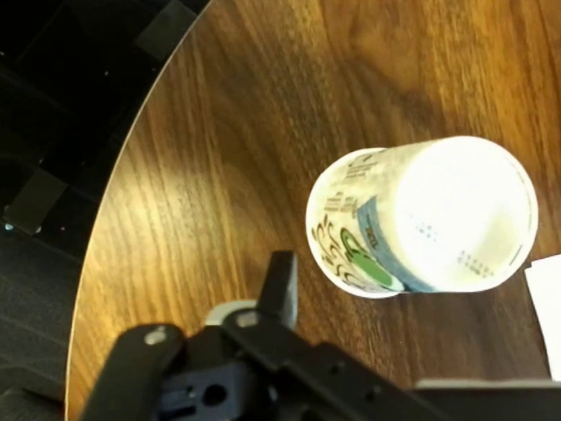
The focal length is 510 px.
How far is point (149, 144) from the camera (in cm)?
27.7
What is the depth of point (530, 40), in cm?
33.4
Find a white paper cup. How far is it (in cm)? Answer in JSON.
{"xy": [423, 217], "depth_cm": 18.8}
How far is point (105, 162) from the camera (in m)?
1.24
